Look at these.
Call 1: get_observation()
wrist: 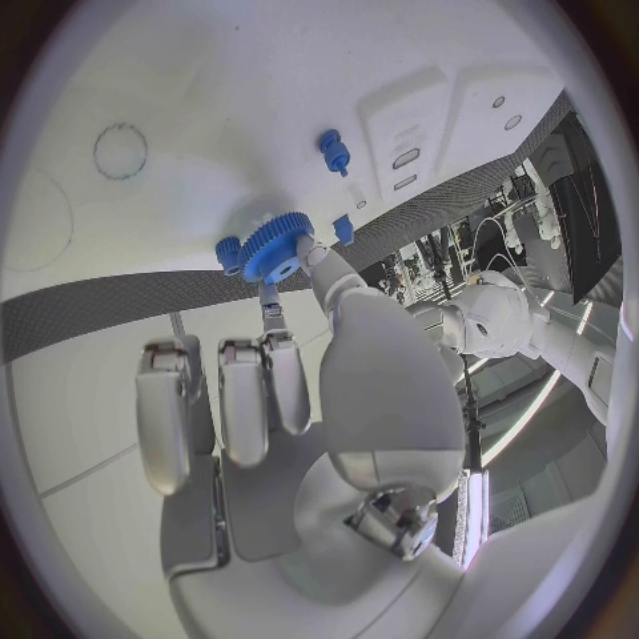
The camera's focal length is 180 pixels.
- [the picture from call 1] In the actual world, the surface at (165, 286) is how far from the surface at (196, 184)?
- 129 millimetres or so.
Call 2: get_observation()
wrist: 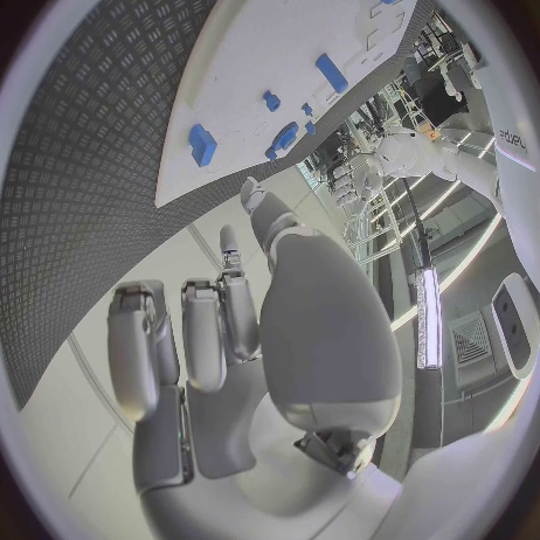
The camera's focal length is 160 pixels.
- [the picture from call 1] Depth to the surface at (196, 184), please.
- The surface at (196, 184) sits about 73 millimetres away.
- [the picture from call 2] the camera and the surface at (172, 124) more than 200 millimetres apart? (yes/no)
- no
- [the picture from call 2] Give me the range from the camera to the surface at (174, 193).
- Approximately 171 millimetres.
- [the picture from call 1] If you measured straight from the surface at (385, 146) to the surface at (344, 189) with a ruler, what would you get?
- ~51 millimetres
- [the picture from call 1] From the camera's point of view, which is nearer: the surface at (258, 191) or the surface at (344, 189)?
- The surface at (258, 191) is closest.
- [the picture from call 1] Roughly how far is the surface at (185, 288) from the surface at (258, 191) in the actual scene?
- Around 146 millimetres, point to point.
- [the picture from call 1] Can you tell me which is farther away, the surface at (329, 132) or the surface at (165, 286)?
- I think the surface at (165, 286).
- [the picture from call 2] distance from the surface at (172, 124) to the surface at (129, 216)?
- That's roughly 101 millimetres.
